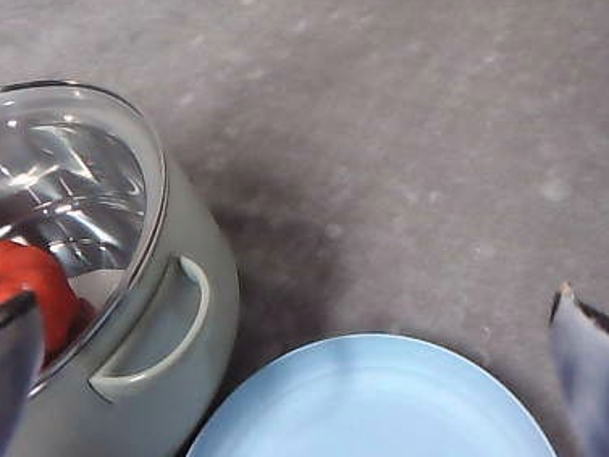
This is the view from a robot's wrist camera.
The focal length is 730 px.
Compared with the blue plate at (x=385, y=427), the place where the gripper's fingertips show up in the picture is higher.
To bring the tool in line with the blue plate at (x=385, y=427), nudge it right.
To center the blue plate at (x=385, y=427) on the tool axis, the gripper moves 4.8 cm right and 20.3 cm down.
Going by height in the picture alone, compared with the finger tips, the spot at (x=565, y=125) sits higher.
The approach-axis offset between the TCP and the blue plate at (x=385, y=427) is 20.5 cm.
